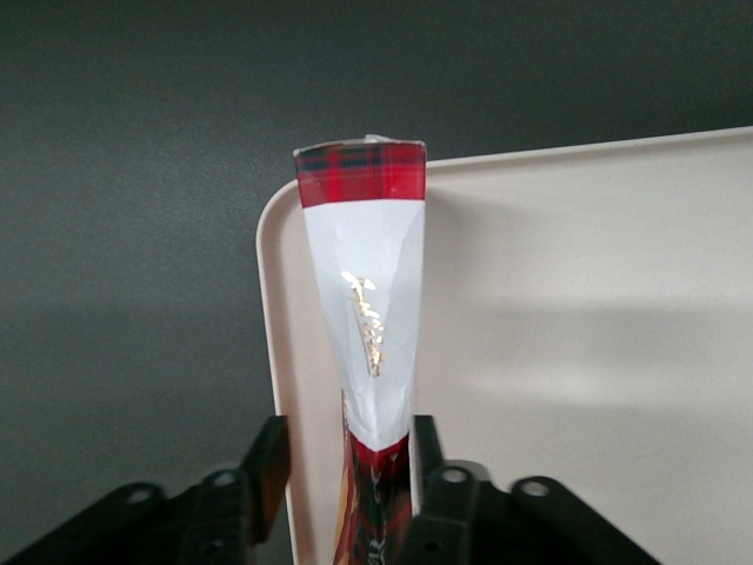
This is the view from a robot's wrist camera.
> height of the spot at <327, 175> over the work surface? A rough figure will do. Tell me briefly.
Its height is 10cm.
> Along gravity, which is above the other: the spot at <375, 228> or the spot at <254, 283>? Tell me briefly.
The spot at <375, 228> is higher.
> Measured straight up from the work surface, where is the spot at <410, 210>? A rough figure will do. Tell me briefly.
Its height is 10cm.
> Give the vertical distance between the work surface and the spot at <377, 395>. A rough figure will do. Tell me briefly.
Its height is 11cm.
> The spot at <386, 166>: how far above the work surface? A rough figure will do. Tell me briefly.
It's 10cm up.
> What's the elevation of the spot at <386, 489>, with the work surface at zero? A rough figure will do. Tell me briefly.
It's 11cm up.
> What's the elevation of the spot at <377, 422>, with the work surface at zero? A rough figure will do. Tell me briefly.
Its height is 11cm.
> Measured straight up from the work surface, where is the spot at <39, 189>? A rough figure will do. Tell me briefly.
It's 0cm up.
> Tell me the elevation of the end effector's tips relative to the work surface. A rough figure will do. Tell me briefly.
I'd estimate 8cm.
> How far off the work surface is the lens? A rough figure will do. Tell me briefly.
It's 24cm up.
